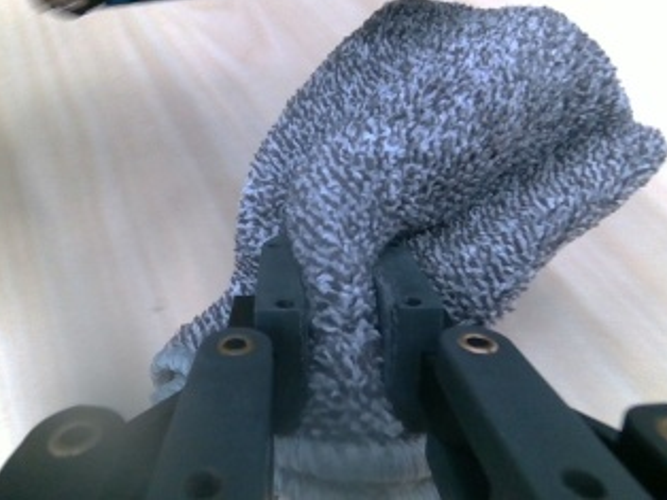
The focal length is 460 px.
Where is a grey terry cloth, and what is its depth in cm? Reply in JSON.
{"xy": [457, 143], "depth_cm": 8.7}
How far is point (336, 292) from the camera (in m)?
0.09
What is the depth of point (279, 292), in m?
0.08
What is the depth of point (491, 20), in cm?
9.3
